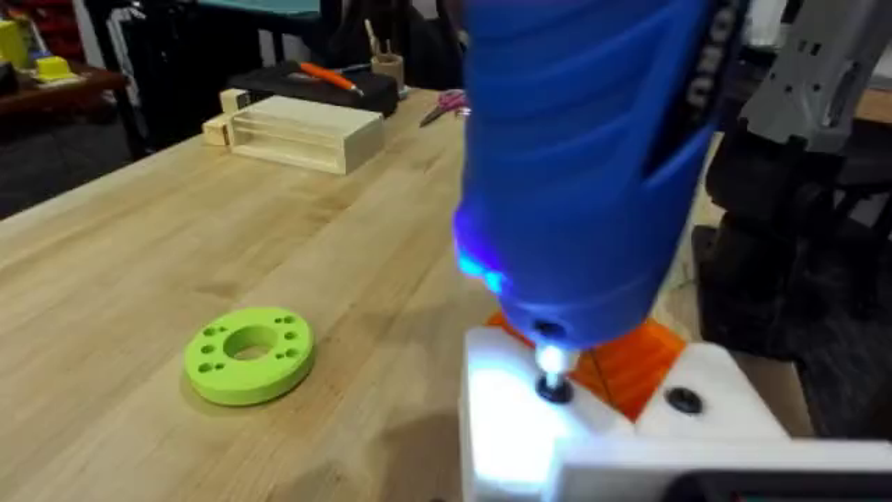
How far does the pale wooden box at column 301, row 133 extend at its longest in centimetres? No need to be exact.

21 cm end to end.

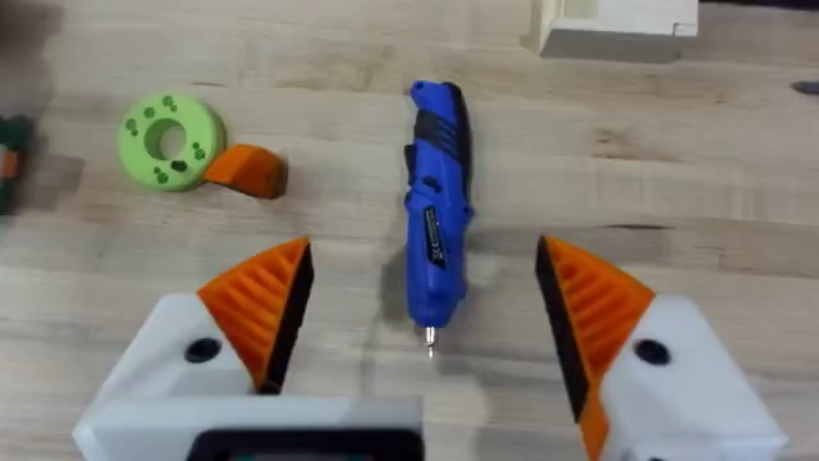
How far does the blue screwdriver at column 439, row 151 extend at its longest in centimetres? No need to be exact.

20 cm end to end.

